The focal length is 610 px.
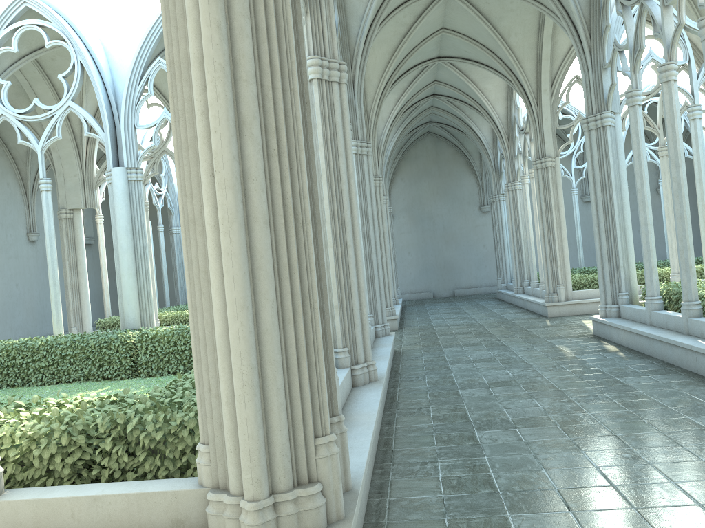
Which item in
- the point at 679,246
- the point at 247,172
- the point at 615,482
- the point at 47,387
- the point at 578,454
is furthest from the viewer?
the point at 47,387

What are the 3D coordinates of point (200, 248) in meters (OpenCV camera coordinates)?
(-0.79, -0.08, 3.17)

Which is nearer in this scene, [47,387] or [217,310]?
[217,310]

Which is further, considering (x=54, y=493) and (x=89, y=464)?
(x=89, y=464)

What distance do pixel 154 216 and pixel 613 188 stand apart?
939 inches

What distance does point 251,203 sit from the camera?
120 inches

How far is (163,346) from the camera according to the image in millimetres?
11074

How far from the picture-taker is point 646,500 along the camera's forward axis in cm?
392

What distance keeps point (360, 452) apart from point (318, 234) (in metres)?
1.70

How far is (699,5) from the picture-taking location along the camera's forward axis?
7.39 meters

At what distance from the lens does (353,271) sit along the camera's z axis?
6.96 m

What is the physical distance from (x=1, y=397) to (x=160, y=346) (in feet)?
8.62

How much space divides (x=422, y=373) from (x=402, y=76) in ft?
35.0

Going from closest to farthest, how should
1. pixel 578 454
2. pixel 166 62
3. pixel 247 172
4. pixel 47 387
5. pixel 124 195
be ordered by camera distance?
pixel 247 172 < pixel 166 62 < pixel 578 454 < pixel 47 387 < pixel 124 195

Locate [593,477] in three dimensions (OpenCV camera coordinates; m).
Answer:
(1.74, 1.54, 4.41)

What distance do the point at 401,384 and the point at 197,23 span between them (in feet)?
20.8

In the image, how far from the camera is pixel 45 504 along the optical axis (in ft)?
10.8

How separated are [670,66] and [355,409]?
641cm

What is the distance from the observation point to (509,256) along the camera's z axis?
77.6ft

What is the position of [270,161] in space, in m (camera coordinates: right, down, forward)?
(-0.42, -0.53, 3.14)

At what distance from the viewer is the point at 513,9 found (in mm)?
14421

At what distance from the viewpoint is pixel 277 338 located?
121 inches

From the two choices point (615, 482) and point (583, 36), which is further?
point (583, 36)
